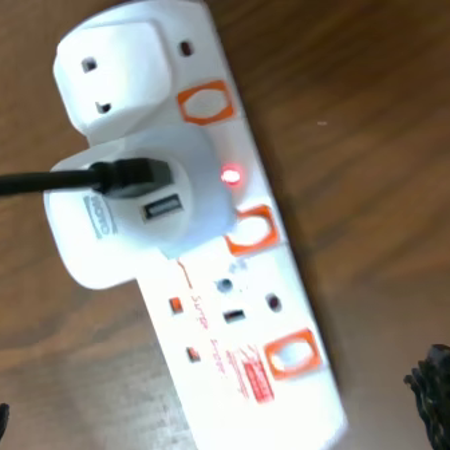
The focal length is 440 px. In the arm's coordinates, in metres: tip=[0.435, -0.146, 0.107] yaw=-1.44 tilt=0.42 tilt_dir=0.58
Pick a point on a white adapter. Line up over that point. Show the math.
White adapter: at (142, 74)
Going straight down, the gripper lands at: (225, 313)
Gap right in the image ≈ -0.034 m
Gap up in the image ≈ 0.096 m
Image right, in the arm's axes = (cos(yaw), sin(yaw)) = (cos(-1.44), sin(-1.44)) = (0.130, -0.991)
Image up, in the arm's axes = (-sin(yaw), cos(yaw)) = (0.991, 0.130)
Move = gap right * image right + gap up * image up = -0.034 * (0.130, -0.991) + 0.096 * (0.991, 0.130) = (0.091, 0.046) m
New position = tip + move = (0.435, -0.146) + (0.091, 0.046) = (0.526, -0.100) m
Length of the move = sqrt(0.091^2 + 0.046^2) = 0.102 m
Lined up before moving (within 0.02 m)? 0.102 >= 0.02, so no
